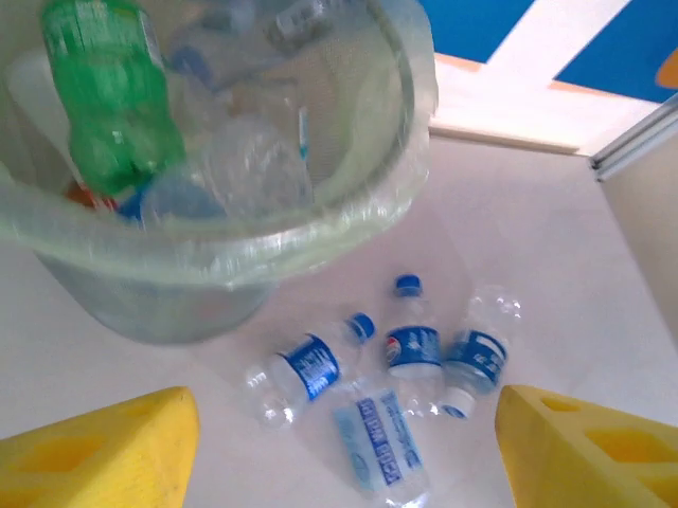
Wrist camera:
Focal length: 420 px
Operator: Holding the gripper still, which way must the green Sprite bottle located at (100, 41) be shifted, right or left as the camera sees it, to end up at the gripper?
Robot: right
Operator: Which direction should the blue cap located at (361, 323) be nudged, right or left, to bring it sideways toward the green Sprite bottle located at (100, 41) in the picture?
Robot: left
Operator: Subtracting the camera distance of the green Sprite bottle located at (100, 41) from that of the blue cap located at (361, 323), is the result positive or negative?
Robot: positive
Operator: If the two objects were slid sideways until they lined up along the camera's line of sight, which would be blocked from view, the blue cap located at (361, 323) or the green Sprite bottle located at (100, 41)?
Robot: the blue cap
